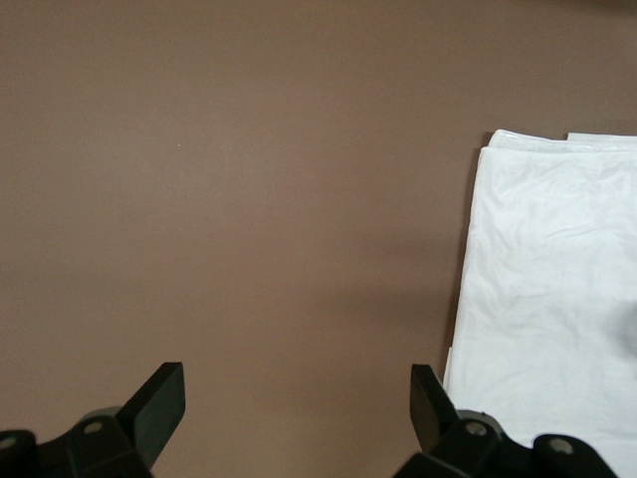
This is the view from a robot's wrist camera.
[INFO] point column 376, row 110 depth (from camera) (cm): 56.5
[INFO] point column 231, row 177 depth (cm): 57.3
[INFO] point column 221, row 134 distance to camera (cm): 56.7
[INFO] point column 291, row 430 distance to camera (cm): 61.1
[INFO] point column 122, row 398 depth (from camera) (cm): 60.7
